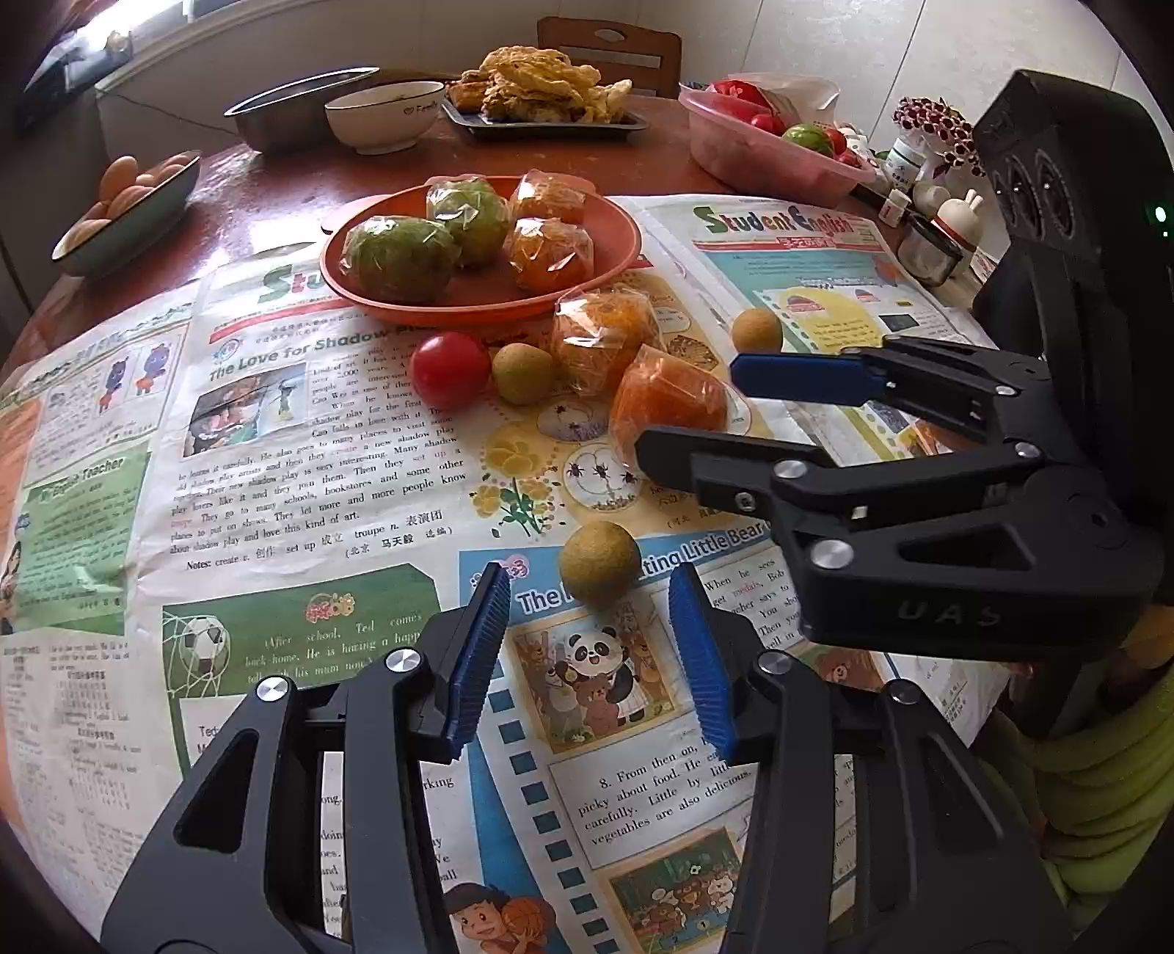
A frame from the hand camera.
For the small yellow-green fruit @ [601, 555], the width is 0.9 in.
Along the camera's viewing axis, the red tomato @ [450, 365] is 5.7 in out.
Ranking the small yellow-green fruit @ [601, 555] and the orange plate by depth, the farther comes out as the orange plate.
